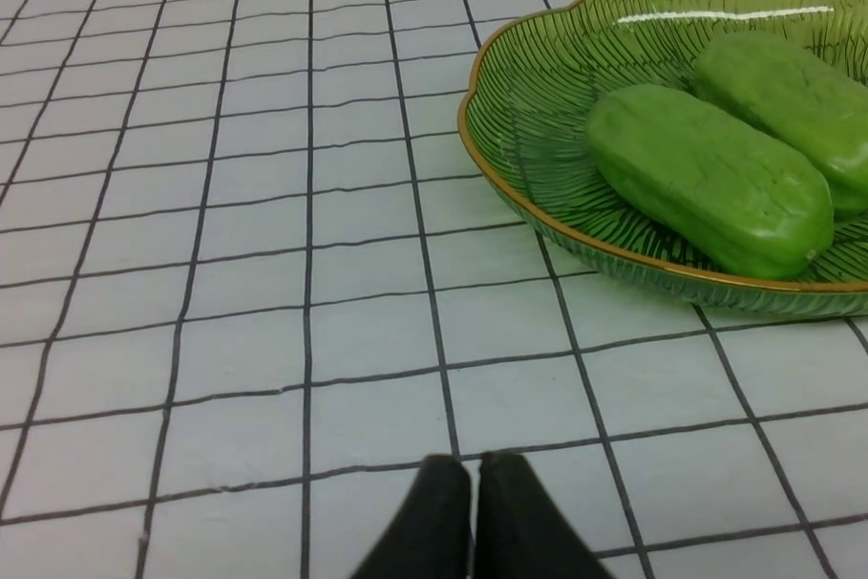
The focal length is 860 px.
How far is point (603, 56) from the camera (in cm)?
43.0
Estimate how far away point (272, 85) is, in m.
0.46
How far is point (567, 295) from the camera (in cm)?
32.3
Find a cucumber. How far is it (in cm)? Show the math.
Position in the image: (715, 180)
Edges: (673, 229), (747, 124)
Apparent span = √((747 − 673)² + (229 − 124)²) = 128 px
True span ≈ 4.4 cm
Distance from the camera = focal length × true span ÷ apparent span = 860 × 4.4 ÷ 128 = 29.6 cm
